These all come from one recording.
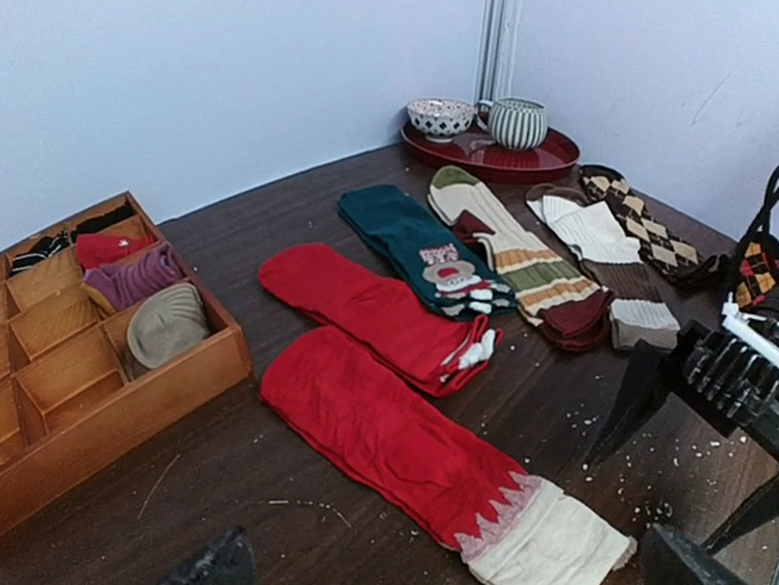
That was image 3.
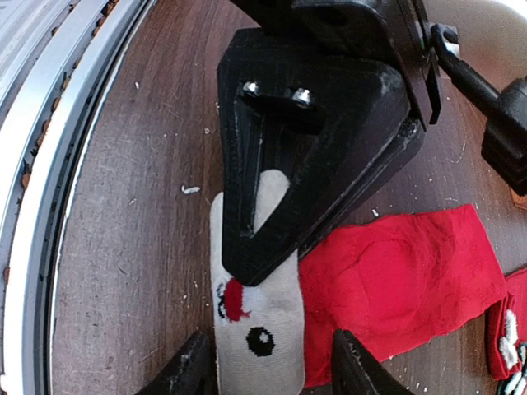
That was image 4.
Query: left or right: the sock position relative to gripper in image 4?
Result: right
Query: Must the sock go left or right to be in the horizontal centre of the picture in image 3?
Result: left
